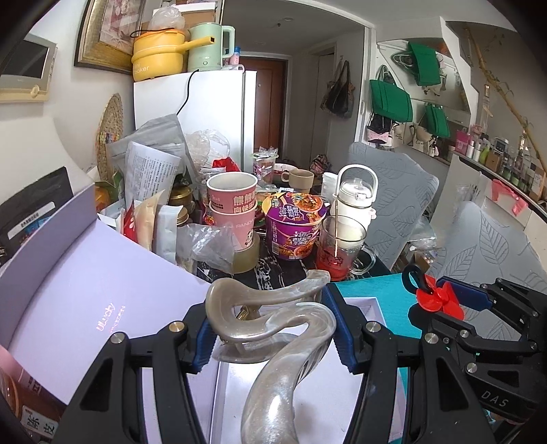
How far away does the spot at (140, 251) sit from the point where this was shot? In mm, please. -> 230 mm
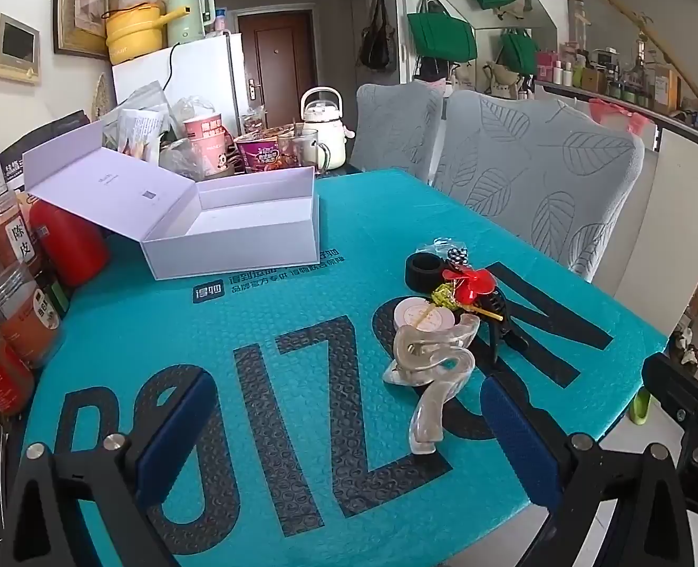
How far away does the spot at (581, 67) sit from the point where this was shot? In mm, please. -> 1016 mm
